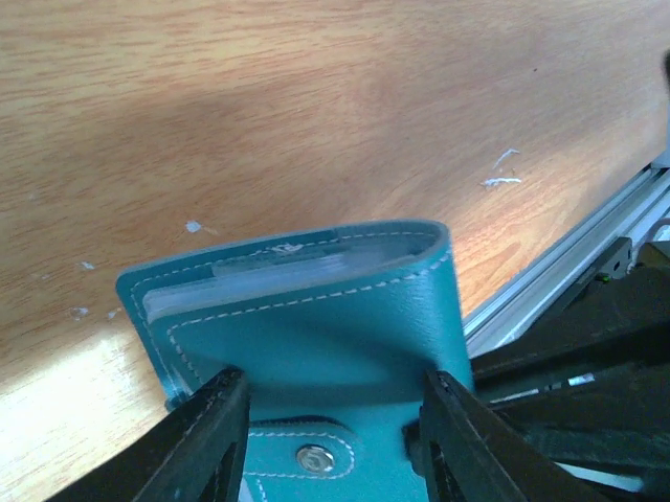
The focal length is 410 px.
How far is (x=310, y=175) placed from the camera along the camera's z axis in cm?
16.6

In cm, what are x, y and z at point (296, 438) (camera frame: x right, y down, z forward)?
(-0.9, 4.7, 10.0)

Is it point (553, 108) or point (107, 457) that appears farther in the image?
point (553, 108)

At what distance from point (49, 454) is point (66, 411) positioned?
0.013 metres

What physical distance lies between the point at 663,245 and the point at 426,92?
4.92 inches

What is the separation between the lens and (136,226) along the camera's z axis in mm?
127

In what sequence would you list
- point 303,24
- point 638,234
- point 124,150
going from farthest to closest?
point 638,234 > point 303,24 > point 124,150

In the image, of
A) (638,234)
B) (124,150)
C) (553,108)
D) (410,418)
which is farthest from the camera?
(638,234)

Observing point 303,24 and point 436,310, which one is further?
point 303,24

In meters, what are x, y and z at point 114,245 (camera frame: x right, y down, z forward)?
(-0.066, -0.001, 0.124)

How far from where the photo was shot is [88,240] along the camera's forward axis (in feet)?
0.392

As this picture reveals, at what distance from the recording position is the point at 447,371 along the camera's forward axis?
9.5cm

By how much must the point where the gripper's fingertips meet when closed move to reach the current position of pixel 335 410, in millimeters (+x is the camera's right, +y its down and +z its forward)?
(0, 5, 2)

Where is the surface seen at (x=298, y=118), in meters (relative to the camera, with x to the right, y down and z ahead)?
(-0.013, -0.050, 0.160)

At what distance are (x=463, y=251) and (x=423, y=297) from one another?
0.549 ft

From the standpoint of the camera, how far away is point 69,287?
118 mm

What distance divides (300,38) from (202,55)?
0.136 feet

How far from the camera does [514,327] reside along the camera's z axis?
0.948 ft

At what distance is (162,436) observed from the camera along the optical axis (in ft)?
0.206

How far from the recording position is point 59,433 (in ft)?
0.396

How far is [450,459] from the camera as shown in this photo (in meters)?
0.077

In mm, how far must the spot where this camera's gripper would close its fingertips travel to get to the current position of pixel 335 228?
39

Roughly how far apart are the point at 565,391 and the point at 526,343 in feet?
0.059

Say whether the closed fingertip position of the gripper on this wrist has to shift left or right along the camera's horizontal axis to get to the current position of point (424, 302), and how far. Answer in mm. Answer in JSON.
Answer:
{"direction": "right", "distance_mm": 19}

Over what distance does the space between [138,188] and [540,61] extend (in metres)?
0.269

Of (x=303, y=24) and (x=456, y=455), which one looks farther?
(x=303, y=24)

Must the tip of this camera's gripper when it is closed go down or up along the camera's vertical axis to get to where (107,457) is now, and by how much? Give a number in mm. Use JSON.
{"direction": "down", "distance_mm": 33}
